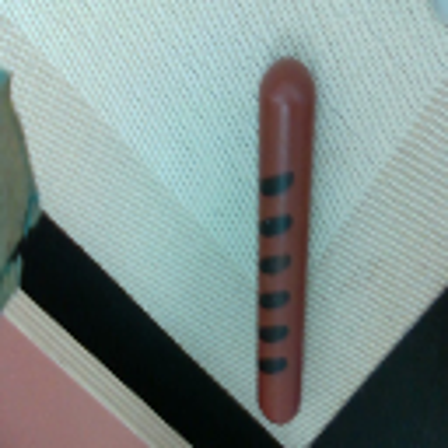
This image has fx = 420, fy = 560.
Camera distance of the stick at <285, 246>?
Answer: about 15.2 centimeters
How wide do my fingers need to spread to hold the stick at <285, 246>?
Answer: about 1.6 centimeters
